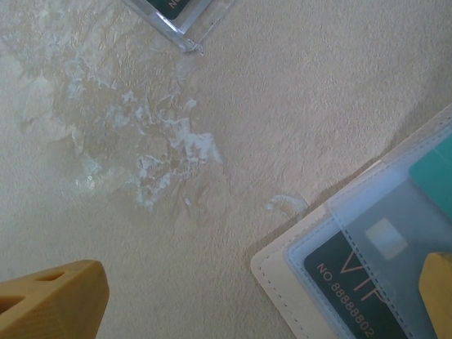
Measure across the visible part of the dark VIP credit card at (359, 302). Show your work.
Physical span ≈ 1.5 cm
Edges: (339, 315), (378, 291)
Span in the image = √((378 − 339)² + (315 − 291)²) = 46 px
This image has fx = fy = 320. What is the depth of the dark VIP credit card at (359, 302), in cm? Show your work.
Distance = focal length × physical span / span in the image = 320 × 1.5 / 46 = 10.4 cm
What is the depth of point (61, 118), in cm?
15.1
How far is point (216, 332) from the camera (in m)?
0.118
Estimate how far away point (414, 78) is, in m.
0.109
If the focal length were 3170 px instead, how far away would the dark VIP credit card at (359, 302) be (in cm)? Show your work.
Distance = focal length × physical span / span in the image = 3170 × 1.5 / 46 = 103.4 cm
